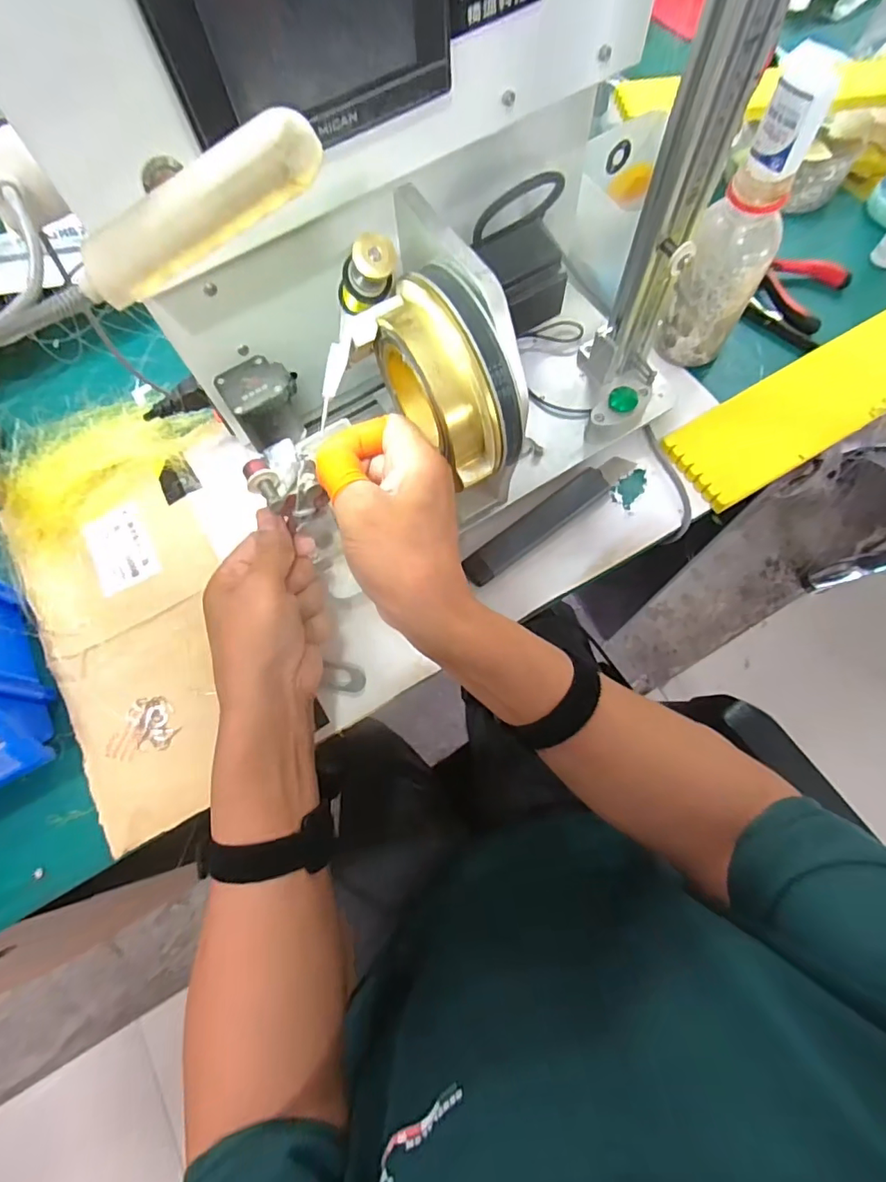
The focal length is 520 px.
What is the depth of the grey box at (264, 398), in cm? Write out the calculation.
Endpoints: (246, 358), (296, 441)
Actual size ≈ 7.0 cm
Size in pixels = √((296 - 246)² + (441 - 358)²) = 97 px
Distance from the camera = focal length × actual size / size in pixels = 520 × 7.0 / 97 = 37.5 cm
